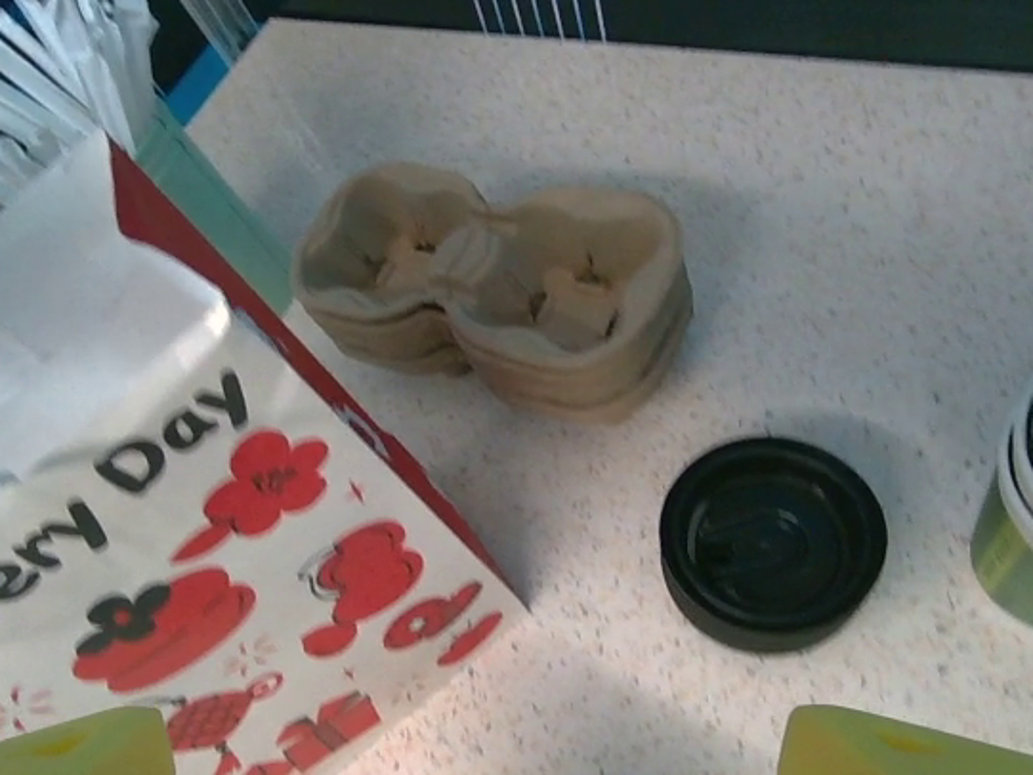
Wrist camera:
Input: Quick one: is the black lid at pixel 772,529 under 2 inches wide?
Output: no
